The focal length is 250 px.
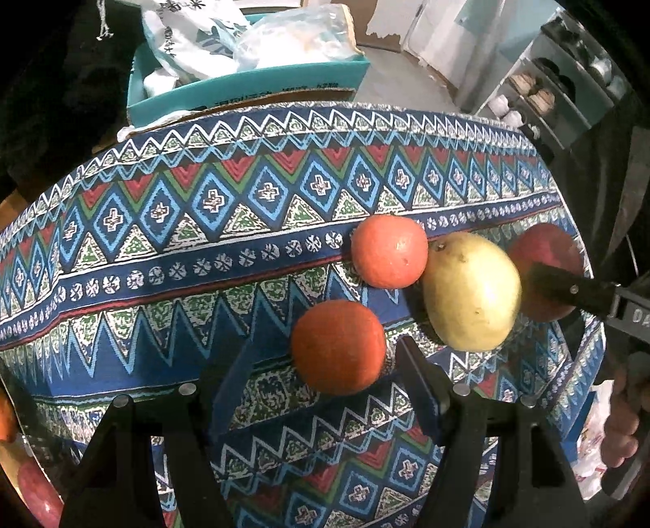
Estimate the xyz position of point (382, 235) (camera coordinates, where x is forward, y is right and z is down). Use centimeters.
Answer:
(12.9, 3.1, -2.1)

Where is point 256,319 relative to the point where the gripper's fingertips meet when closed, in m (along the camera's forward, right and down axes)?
(0.005, -0.038, -0.009)

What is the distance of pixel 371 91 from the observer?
843 mm

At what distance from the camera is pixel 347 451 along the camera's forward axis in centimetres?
12.3

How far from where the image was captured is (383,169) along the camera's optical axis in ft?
0.60

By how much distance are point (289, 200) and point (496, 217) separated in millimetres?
216

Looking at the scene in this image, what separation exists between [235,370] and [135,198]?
130 mm

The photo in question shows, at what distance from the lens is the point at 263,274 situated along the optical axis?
144 mm

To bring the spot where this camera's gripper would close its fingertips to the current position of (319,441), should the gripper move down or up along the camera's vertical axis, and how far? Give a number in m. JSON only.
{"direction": "down", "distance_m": 0.062}

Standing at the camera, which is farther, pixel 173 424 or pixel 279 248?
pixel 279 248

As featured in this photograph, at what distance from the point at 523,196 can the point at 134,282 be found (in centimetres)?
39.6

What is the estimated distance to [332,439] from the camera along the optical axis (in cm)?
12.3

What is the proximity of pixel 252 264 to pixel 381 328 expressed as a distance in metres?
0.08

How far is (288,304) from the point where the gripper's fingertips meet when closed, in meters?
0.03

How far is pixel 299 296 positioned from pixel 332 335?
0.05 meters

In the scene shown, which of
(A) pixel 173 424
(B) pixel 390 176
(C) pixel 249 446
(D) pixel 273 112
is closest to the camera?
(A) pixel 173 424

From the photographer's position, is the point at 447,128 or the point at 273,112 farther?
the point at 447,128

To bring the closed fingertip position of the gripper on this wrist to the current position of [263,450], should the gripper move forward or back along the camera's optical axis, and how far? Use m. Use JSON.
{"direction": "back", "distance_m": 0.020}

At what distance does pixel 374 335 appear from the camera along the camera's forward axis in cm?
11.2

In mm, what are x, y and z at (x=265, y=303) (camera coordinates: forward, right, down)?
(140, -33, 17)

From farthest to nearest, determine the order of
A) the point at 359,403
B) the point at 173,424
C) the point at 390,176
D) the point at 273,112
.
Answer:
the point at 390,176 > the point at 273,112 > the point at 359,403 > the point at 173,424

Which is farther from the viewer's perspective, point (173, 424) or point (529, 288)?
point (529, 288)

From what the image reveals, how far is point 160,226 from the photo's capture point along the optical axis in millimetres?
128

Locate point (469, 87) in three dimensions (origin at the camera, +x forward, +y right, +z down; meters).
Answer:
(0.858, 0.767, -0.978)

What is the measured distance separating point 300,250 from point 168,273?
8.2 centimetres

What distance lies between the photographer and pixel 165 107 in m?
0.20

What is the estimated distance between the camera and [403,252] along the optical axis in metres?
0.13
